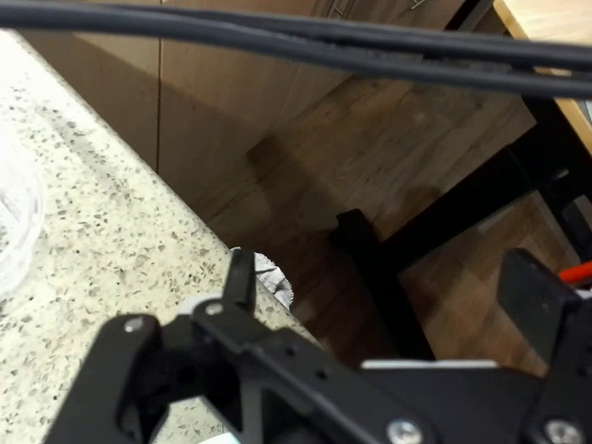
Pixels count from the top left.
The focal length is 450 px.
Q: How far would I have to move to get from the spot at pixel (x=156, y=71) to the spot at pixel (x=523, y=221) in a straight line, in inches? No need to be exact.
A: 54 inches
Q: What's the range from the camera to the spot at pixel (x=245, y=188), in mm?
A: 1283 millimeters
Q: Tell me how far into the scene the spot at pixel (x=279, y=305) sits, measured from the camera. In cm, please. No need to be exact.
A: 30 centimeters
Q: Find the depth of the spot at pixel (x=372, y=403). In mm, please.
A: 74 millimeters
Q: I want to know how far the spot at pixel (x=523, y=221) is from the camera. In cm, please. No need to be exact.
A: 155 centimeters
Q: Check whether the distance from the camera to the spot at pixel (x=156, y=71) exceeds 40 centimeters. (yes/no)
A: yes
